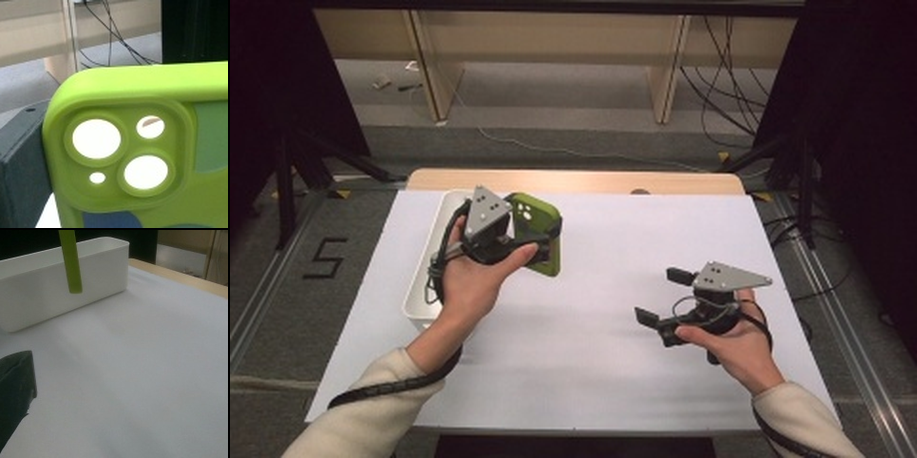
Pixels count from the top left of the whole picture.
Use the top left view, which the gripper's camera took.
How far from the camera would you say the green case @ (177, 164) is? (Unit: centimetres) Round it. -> about 9 centimetres
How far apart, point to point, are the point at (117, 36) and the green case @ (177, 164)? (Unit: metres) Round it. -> about 1.60 metres
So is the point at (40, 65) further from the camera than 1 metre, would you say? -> yes
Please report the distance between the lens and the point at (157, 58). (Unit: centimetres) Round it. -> about 228 centimetres
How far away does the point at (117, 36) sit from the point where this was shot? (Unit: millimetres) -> about 1622 millimetres
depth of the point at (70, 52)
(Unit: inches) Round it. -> about 67 inches
